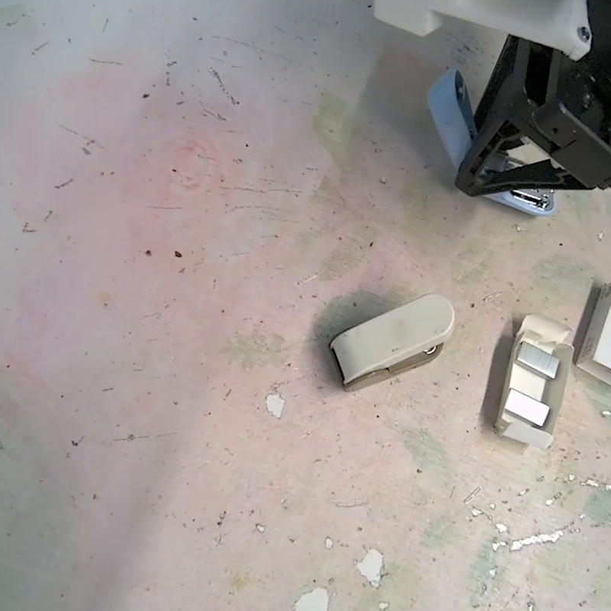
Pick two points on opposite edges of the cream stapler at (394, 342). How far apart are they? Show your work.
True span ≈ 6.2 cm
Opposite edges: (339, 367), (453, 317)
Span in pixels = sqrt((453 - 339)^2 + (367 - 317)^2) = 124 px
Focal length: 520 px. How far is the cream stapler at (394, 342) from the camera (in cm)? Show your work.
Distance = focal length * true span / span in pixels = 520 * 6.2 / 124 = 26.0 cm
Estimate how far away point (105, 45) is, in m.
0.31
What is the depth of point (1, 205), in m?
0.28
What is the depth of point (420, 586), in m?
0.27
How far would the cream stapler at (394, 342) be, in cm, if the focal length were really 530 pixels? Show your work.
Distance = focal length * true span / span in pixels = 530 * 6.2 / 124 = 26.5 cm
